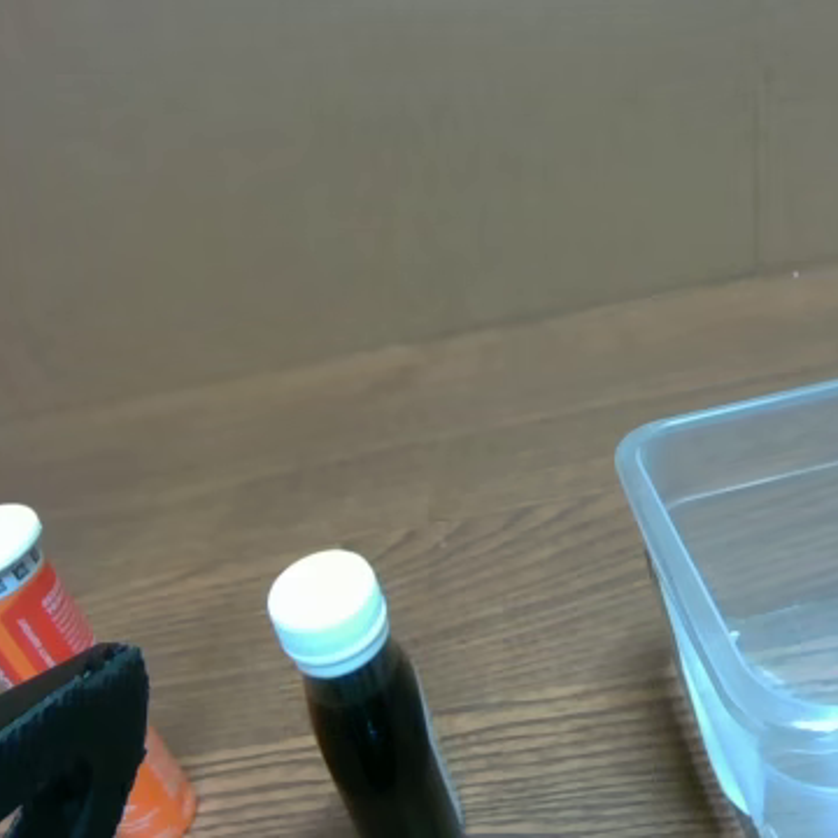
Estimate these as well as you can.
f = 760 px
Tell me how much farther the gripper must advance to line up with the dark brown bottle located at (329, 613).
Roughly 8.3 cm.
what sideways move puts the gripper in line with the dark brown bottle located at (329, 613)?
Left 4.5 cm.
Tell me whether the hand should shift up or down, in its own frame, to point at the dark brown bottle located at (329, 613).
Down.
